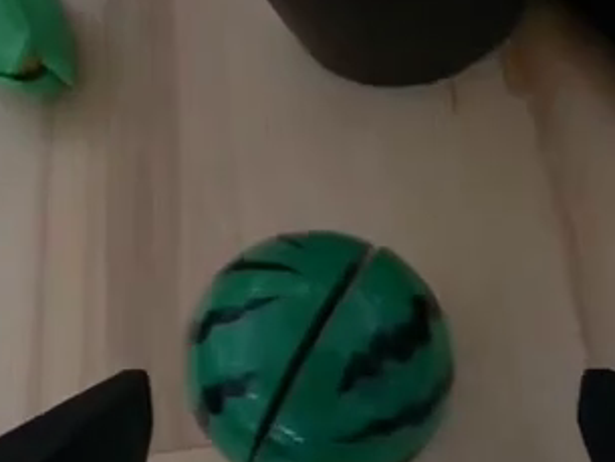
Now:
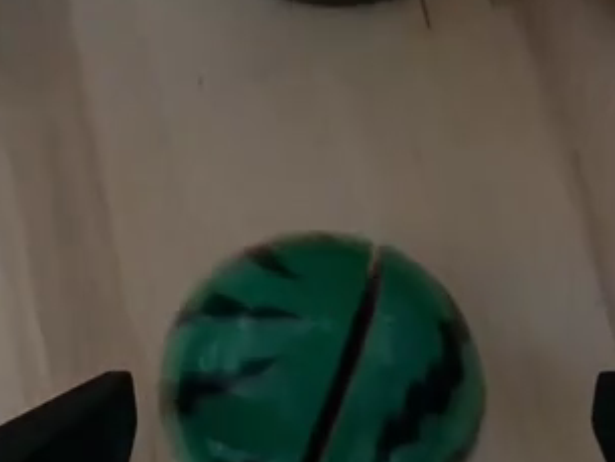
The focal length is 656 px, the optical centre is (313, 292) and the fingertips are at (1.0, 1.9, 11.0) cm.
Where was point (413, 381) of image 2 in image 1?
[379, 333]
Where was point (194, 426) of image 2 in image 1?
[204, 351]
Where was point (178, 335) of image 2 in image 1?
[206, 291]
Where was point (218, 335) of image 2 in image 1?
[235, 286]
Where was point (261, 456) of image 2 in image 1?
[250, 377]
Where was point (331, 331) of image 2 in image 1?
[320, 287]
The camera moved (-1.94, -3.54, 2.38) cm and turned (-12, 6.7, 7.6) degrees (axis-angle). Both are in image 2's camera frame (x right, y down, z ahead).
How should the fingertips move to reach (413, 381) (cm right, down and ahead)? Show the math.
Match in image 1: (379, 333)
Lens distortion: small
Corrected for the turn = (379, 333) rotated by (12, -6.7, -7.6) degrees = (298, 191)
Shift in y = 191 − 381 = -190 px
Pixels from centre = 191 − 292 = -101 px
Depth = (focal length × move down − pixels from centre × move ahead) ÷ shift = (656 × (-3.54) − (-101) × 2.38) ÷ (-190) = (-2322.24 − (-240.38)) ÷ (-190) = -2081.86 ÷ (-190) = 11.0 cm
Right of the camera = (x − centre x) × depth ÷ focal length = (413 − 313) × 11.0 ÷ 656 = 1.7 cm
Down from the camera = (y − centre y) × depth ÷ focal length = (381 − 292) × 11.0 ÷ 656 = 1.5 cm
Offset = (right, down, depth) − fingertips = (1.7, 1.5, 11.0) − (1.0, 1.9, 11.0) = (0.7, -0.4, 0.0) cm
Between the fingers? yes
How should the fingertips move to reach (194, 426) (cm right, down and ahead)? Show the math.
Match in image 1: (204, 351)
Lens distortion: small
Corrected for the turn = (204, 351) rotated by (12, -6.7, -7.6) degrees = (123, 233)
Shift in y = 233 − 426 = -193 px
Pixels from centre = 233 − 292 = -59 px
Depth = (focal length × move down − pixels from centre × move ahead) ÷ shift = (656 × (-3.54) − (-59) × 2.38) ÷ (-193) = (-2322.24 − (-140.42)) ÷ (-193) = -2181.82 ÷ (-193) = 11.3 cm
Right of the camera = (x − centre x) × depth ÷ focal length = (194 − 313) × 11.3 ÷ 656 = -2.0 cm
Down from the camera = (y − centre y) × depth ÷ focal length = (426 − 292) × 11.3 ÷ 656 = 2.3 cm
Offset = (right, down, depth) − fingertips = (-2.0, 2.3, 11.3) − (1.0, 1.9, 11.0) = (-3.0, 0.4, 0.3) cm
Between the fingers? maybe
